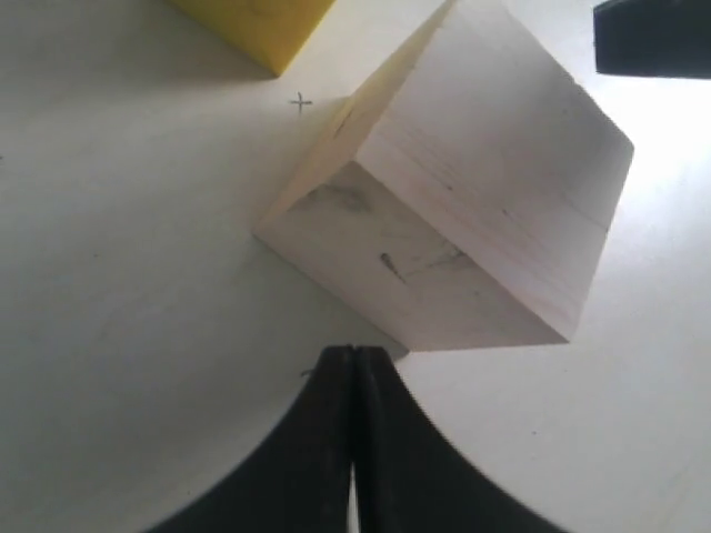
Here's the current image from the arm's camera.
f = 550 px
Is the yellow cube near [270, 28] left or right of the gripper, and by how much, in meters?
For the yellow cube near [270, 28]: 0.031 m to the left.
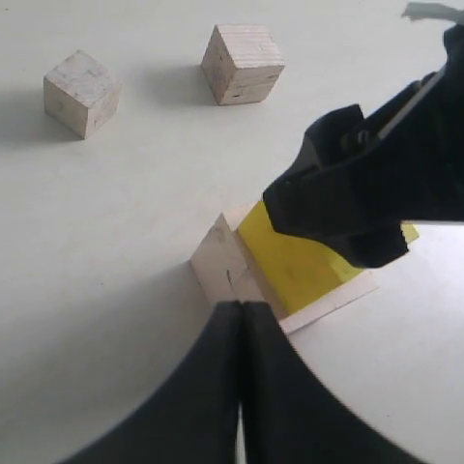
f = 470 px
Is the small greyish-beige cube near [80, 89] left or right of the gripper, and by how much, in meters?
For the small greyish-beige cube near [80, 89]: 0.116 m to the left.
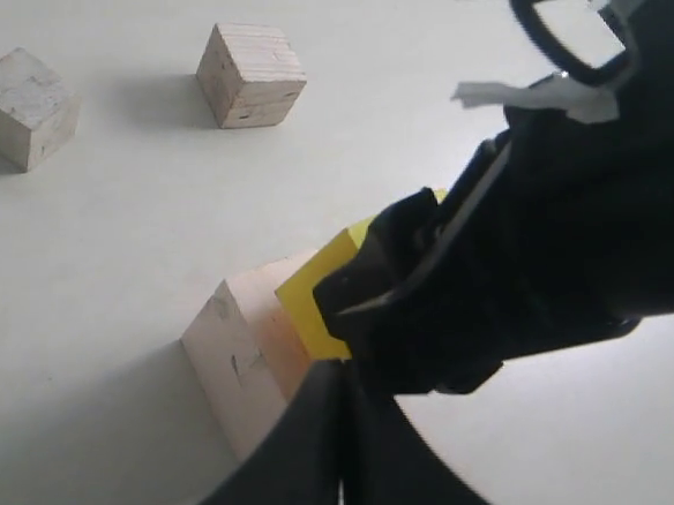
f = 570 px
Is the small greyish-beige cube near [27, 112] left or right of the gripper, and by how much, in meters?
For the small greyish-beige cube near [27, 112]: 0.161 m to the left.
